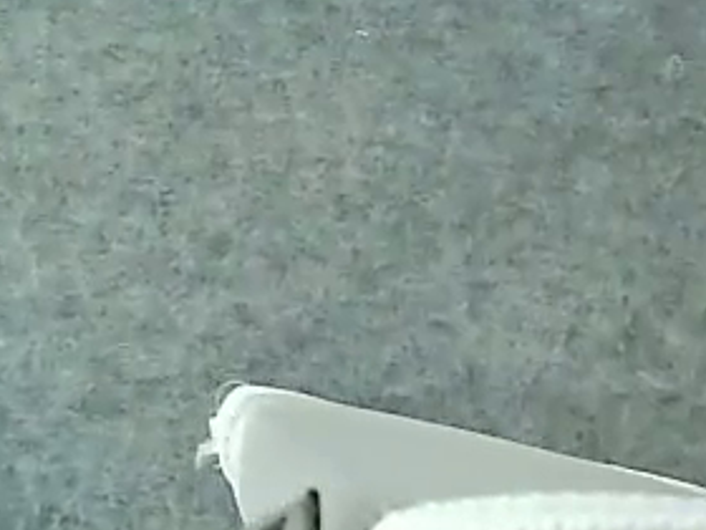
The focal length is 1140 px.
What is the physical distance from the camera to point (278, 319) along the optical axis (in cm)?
39.1

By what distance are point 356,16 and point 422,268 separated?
0.349ft

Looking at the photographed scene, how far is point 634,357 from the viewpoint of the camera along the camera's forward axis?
14.82 inches

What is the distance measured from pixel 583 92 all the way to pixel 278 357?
0.149 m

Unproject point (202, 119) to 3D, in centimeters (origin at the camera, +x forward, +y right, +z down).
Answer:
(42.8, -5.4, -5.1)

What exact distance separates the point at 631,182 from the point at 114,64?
0.194 m

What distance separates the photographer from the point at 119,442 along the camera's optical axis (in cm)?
37.1

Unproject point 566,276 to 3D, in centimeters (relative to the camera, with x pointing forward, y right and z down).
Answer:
(39.1, 7.4, 0.4)

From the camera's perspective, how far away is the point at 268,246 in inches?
15.89

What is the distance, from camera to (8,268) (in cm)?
40.5

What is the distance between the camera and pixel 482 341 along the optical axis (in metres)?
0.383

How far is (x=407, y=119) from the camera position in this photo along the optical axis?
42.2 centimetres

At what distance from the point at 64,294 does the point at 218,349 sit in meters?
0.057

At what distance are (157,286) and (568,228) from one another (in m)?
0.144

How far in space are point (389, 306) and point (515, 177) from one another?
2.62 inches

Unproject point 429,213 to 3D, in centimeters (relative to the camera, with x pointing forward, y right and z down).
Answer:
(40.6, 2.7, -1.8)

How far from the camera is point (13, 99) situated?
0.436 meters

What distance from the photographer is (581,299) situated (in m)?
0.387
